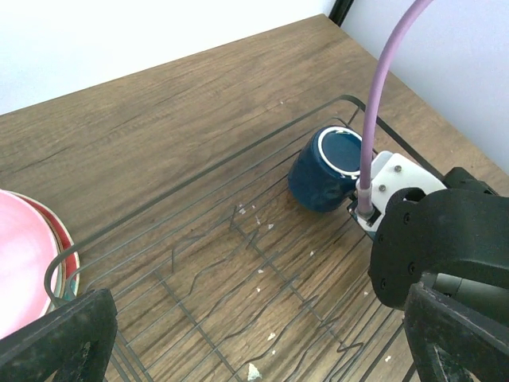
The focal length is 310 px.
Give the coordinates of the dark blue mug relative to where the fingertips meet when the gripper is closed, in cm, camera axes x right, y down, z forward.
(7.5, -6.3, 24.6)
